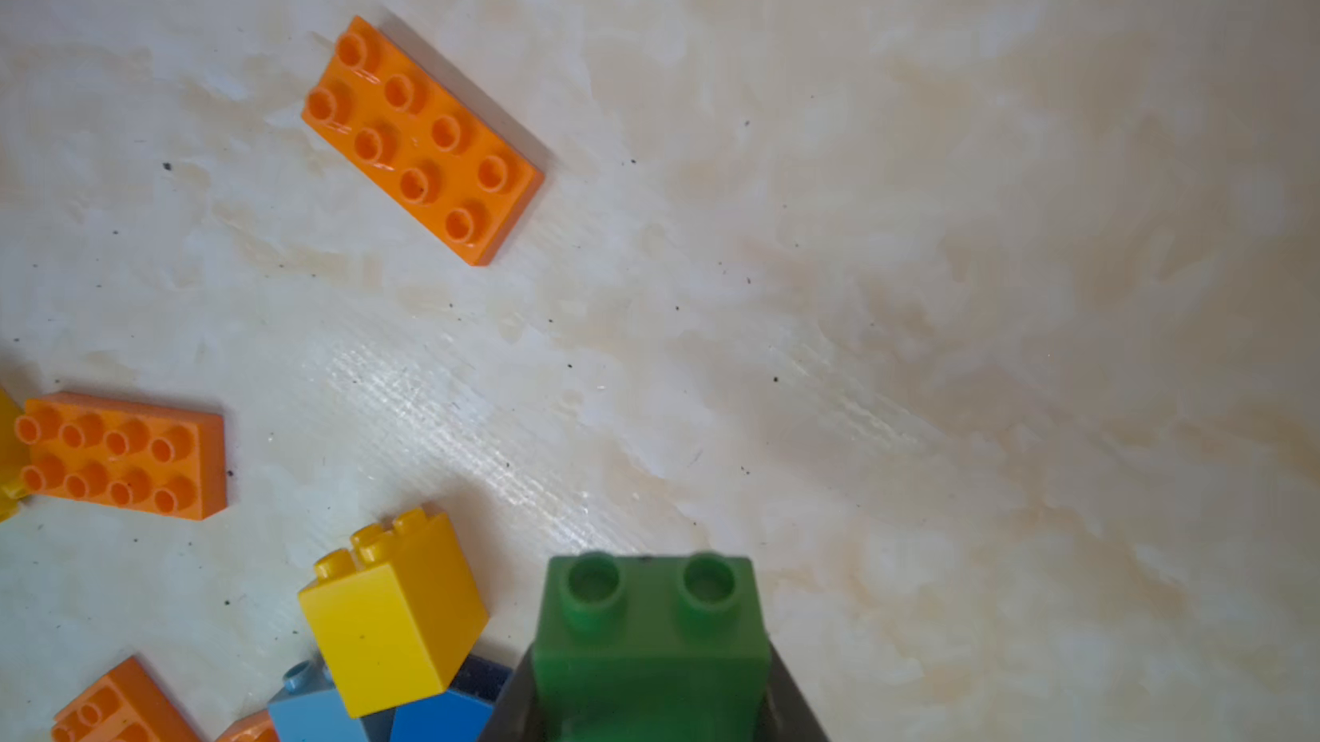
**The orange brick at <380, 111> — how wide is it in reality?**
Just about 3.2 cm.

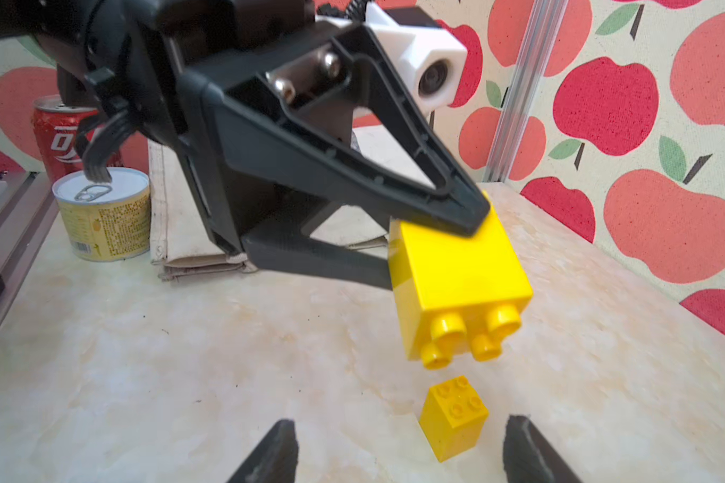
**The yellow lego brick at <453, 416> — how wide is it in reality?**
Just about 4.8 cm.

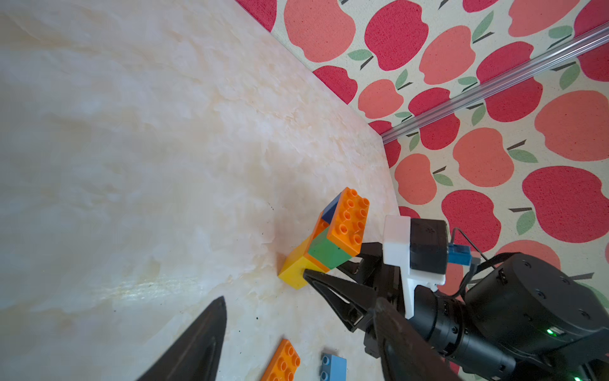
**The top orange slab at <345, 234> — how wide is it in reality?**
Just about 3.0 cm.

